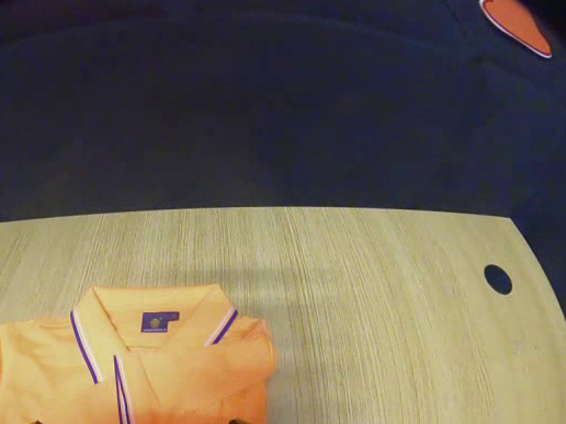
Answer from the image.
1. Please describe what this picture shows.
A folded orange polo shirt with striped collar trim lies on a light wood-grain table with a round dark hole near one edge, and a large dark blue area fills the upper part of the view.
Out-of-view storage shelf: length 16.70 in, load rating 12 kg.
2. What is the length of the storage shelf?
The storage shelf is 16.70 in long.
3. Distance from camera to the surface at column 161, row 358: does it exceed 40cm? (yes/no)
no
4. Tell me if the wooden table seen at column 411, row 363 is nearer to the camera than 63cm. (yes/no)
yes
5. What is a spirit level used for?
A spirit level is used to check whether a surface is perfectly horizontal or vertical.
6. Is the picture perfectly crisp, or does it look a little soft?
It looks a little soft, with fine details slightly smeared.
